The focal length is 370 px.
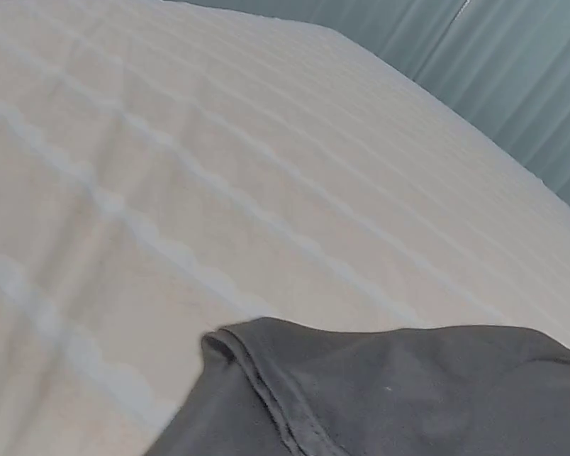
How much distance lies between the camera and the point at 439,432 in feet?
0.547

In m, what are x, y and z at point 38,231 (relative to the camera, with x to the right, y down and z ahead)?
(-0.130, -0.002, 0.183)

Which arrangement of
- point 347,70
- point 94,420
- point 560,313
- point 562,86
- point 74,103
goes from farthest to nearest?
point 562,86 > point 347,70 > point 560,313 > point 74,103 > point 94,420

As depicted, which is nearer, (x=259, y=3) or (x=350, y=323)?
(x=350, y=323)

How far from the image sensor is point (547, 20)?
3.638ft

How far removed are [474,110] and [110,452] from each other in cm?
161.8

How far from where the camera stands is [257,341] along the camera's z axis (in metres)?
0.161

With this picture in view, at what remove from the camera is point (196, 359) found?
6.46 inches

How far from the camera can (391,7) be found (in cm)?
138.6

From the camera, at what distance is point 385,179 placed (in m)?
0.404

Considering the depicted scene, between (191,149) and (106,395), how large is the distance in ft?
0.654

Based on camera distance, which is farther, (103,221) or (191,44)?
(191,44)

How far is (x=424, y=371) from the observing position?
0.631ft

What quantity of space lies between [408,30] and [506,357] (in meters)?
1.501

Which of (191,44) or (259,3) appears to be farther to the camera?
(259,3)

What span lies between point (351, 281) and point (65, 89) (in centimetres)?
27.8

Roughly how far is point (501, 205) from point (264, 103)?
418 mm

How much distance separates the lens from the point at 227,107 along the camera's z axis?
0.376m

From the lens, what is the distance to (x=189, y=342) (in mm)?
170

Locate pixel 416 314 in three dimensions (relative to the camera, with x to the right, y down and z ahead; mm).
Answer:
(93, 61, 247)

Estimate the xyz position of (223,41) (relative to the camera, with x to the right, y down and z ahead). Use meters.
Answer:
(-0.101, -0.287, 0.559)

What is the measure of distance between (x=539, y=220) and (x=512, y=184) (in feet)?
0.477

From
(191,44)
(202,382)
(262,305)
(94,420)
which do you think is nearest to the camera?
(94,420)
